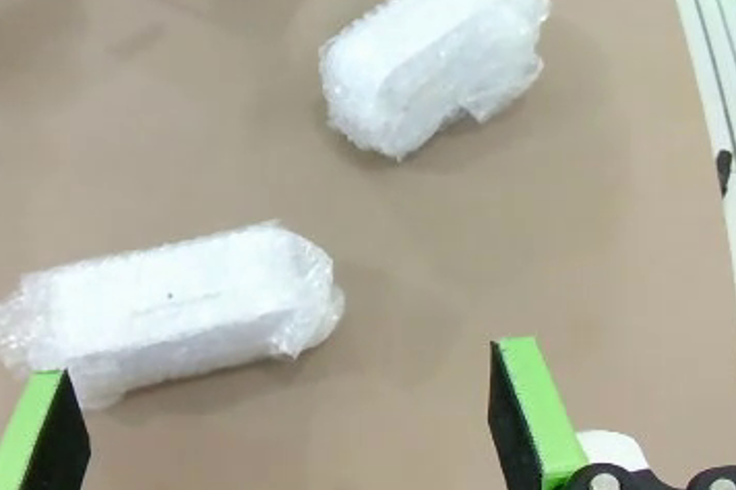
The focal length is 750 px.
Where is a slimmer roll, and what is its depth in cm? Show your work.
Position in the image: (162, 313)
Opposite edges: (0, 357), (331, 275)
Apparent span = sqrt((331 - 0)^2 + (357 - 275)^2) = 341 px
Physical span: about 17.3 cm
Distance from the camera = focal length * physical span / apparent span = 750 * 17.3 / 341 = 38.0 cm
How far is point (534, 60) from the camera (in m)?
0.464
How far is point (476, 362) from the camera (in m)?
0.428
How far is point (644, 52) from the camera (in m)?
0.530
